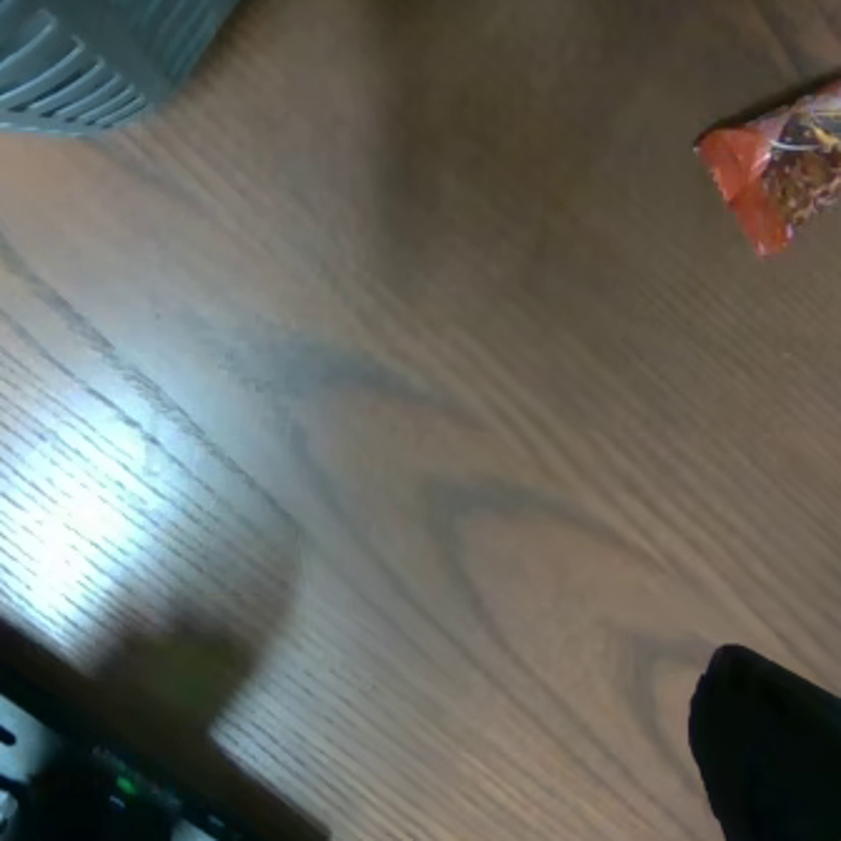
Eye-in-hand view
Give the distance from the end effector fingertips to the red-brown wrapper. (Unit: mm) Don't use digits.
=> three hundred eleven millimetres
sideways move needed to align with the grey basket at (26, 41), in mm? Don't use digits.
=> left forty-eight millimetres
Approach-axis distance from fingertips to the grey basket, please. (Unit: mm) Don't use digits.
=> eighty-five millimetres
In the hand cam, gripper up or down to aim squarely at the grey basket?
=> up
